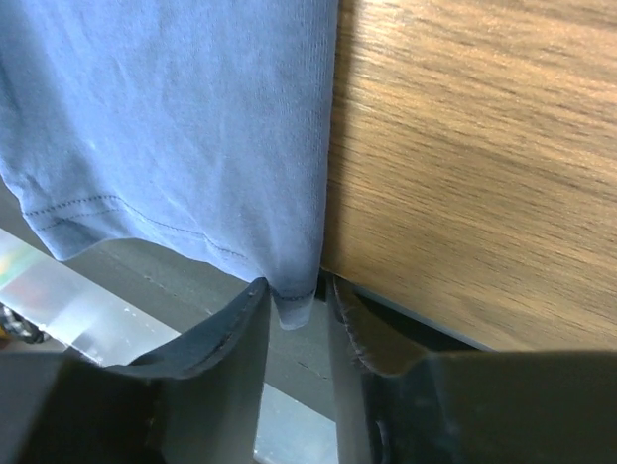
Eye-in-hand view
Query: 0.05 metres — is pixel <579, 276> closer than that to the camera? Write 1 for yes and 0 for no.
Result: 0
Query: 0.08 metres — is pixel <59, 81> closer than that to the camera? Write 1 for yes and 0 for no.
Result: 0
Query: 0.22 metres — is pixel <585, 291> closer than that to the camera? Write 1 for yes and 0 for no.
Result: 1
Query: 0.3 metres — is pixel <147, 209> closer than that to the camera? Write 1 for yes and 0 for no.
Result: 1
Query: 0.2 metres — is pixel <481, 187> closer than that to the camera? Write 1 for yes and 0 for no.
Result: 1
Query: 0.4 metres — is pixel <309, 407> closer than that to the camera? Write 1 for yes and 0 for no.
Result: 1
